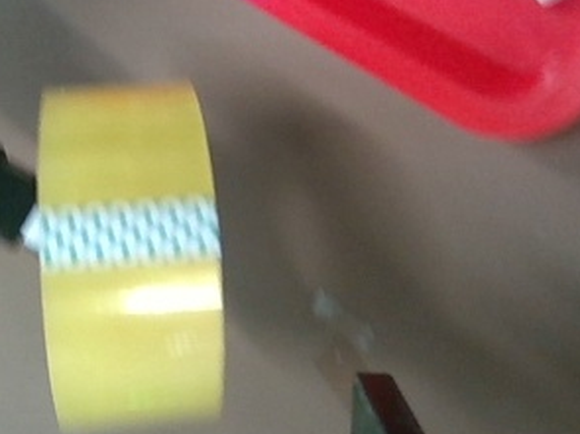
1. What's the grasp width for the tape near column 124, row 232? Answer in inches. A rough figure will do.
I'd say 2in.
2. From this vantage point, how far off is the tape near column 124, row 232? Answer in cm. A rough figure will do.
23cm or so.
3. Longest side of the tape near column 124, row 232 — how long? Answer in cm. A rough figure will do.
I make the tape near column 124, row 232 about 11cm.
